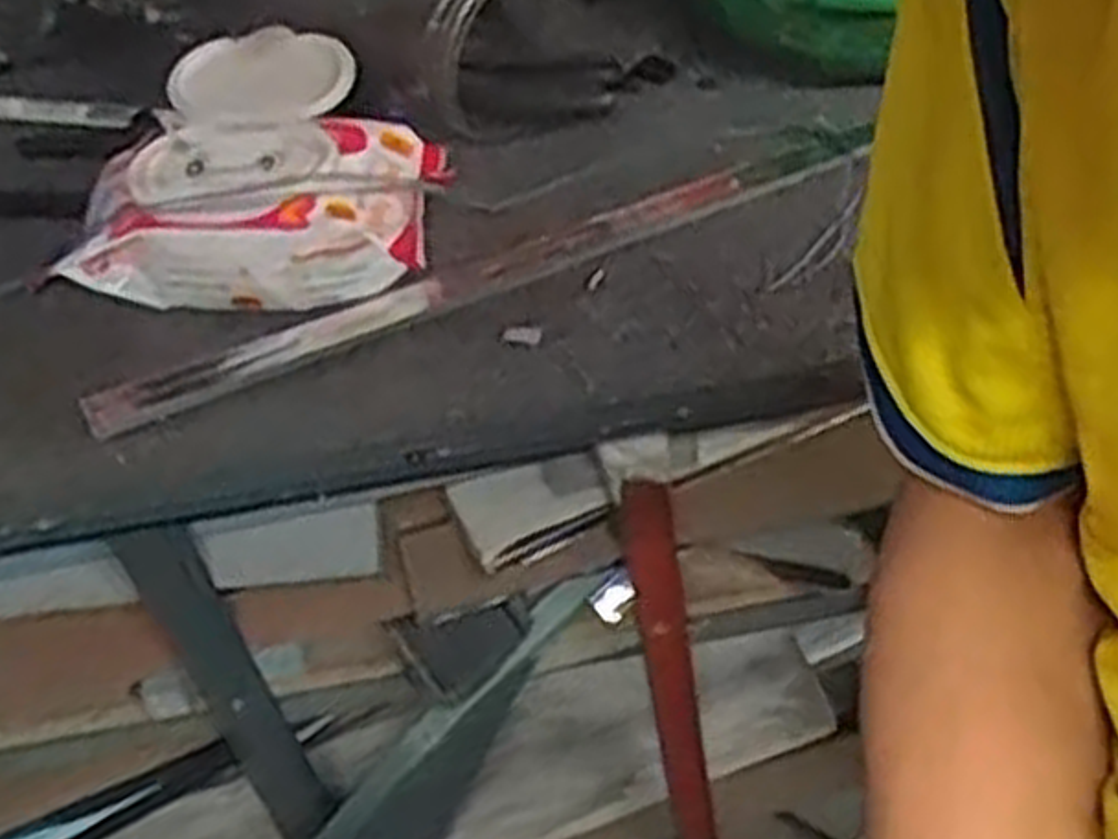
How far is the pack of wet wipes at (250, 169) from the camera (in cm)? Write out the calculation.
Edges: (99, 174), (451, 174)
Actual size ≈ 17.5 cm
Size in pixels = 451 - 99 = 352 px
Focal length ≈ 1410 px
Depth = focal length × actual size / size in pixels = 1410 × 17.5 / 352 = 70.1 cm
